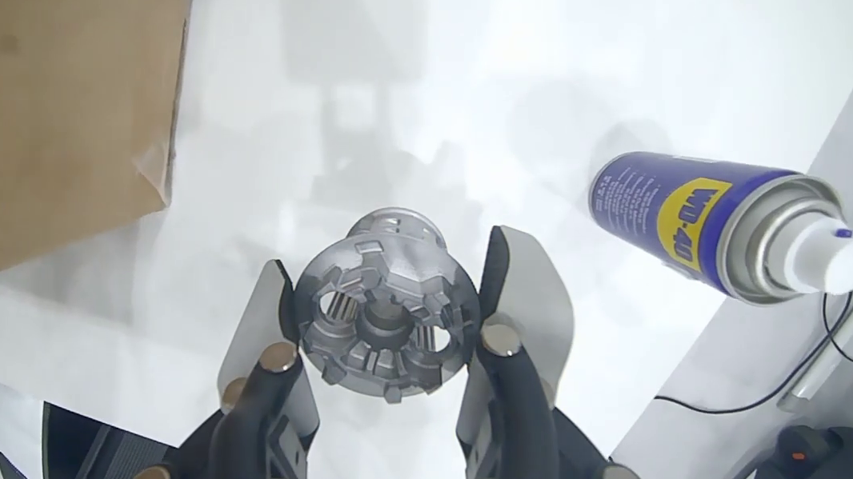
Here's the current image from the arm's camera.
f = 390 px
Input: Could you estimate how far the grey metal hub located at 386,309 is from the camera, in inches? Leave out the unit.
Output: 4.5
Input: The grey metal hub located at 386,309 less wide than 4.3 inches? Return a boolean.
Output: True
